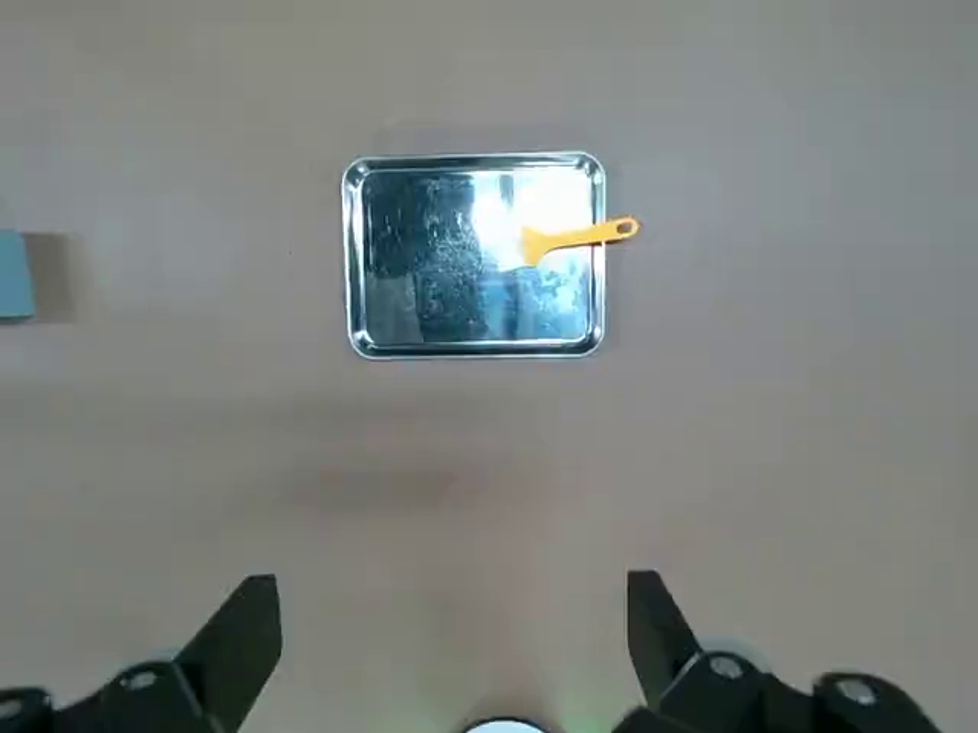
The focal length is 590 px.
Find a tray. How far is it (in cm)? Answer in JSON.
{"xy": [439, 283], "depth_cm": 62.4}
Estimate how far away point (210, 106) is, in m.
0.608
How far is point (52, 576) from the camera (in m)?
0.685
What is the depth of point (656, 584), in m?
0.125
